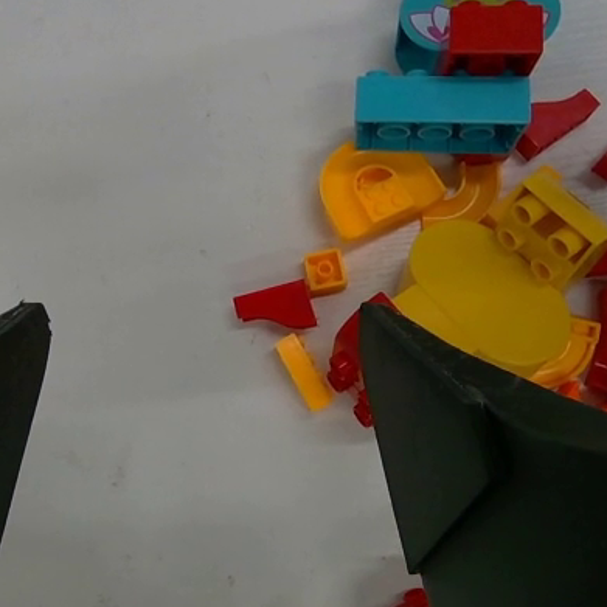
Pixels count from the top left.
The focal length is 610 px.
Which side edge of the frame is the teal brick at <443, 112> farthest from: left or right?
left

If someone viewed this photo upside down, would the yellow disc look lower than the teal brick at <443, 112> to them?
no

